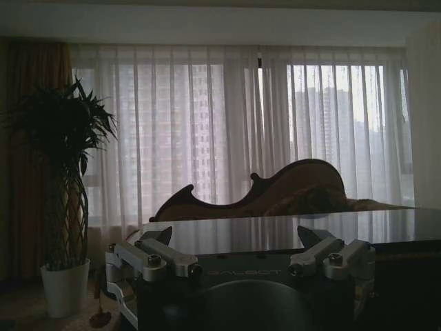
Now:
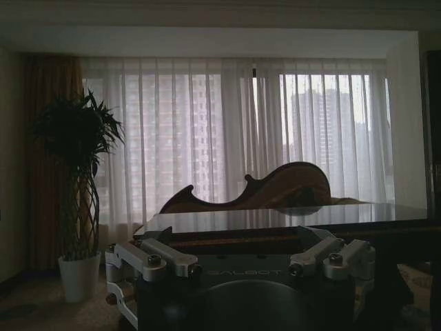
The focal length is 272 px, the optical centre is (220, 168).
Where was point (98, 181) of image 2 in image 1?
[87, 180]
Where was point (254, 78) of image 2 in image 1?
[260, 69]
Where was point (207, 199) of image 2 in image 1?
[209, 199]
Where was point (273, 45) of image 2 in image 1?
[282, 30]
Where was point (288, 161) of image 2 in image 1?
[296, 158]
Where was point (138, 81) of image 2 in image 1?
[133, 72]
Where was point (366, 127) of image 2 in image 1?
[380, 122]
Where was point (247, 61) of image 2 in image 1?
[252, 50]
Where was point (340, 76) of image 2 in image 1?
[353, 67]
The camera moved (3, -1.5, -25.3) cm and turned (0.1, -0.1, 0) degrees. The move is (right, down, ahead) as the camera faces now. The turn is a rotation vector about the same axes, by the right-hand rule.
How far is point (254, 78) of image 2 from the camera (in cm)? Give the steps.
Same point in image 1: (260, 69)
Lens distortion: small
With the camera's turn undone = (260, 69) rotated by (-0.1, 0.1, 0) degrees = (260, 70)
Disparity in y = 70 − 78 = -8 px, too small to triangulate
Estimated depth ≈ 321.9 cm
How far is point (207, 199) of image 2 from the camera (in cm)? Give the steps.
Same point in image 1: (209, 199)
Lens distortion: small
With the camera's turn undone = (209, 199) rotated by (-0.1, 0.1, 0) degrees = (209, 199)
Disparity in x = 209 − 207 = 2 px, too small to triangulate
Estimated depth ≈ 309.2 cm
